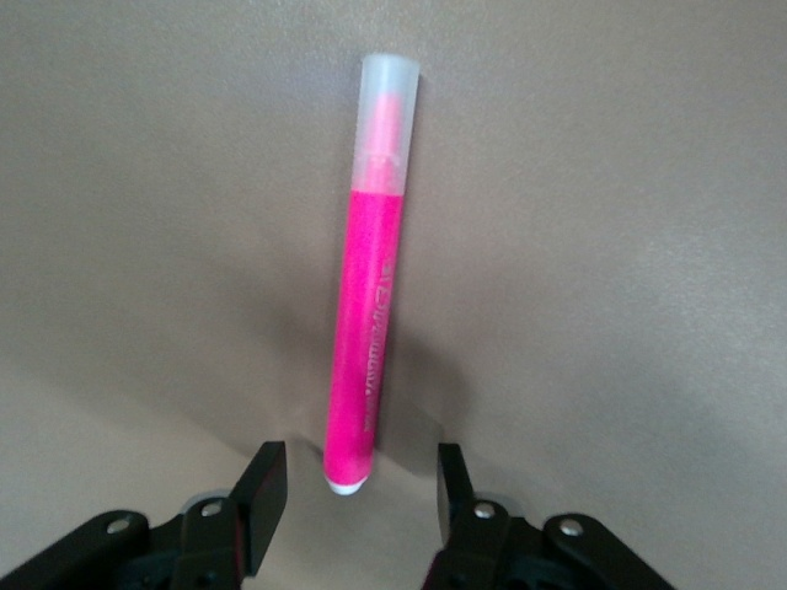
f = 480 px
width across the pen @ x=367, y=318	1.5 centimeters.
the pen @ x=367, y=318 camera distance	13.6 centimeters.
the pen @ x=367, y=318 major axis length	12.9 centimeters.
